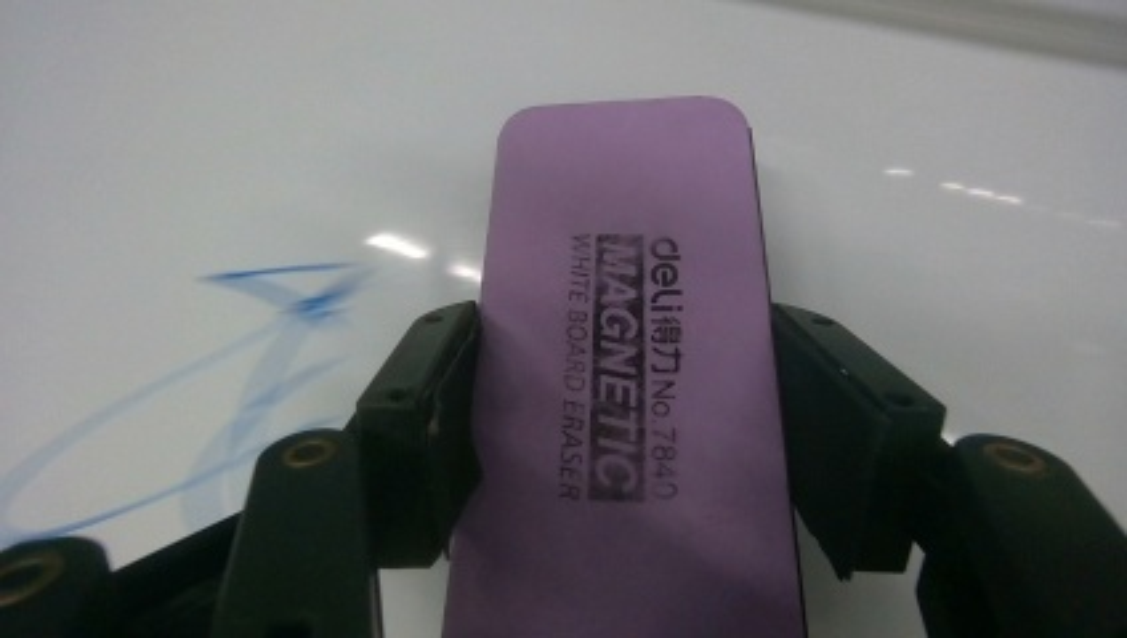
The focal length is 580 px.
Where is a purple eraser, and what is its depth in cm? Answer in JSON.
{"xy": [623, 538], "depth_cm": 7.8}
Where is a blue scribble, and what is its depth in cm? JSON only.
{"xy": [307, 312], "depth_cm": 14.0}
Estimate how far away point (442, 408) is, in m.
0.074
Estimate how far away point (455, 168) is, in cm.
15.3
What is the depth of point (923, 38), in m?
0.156
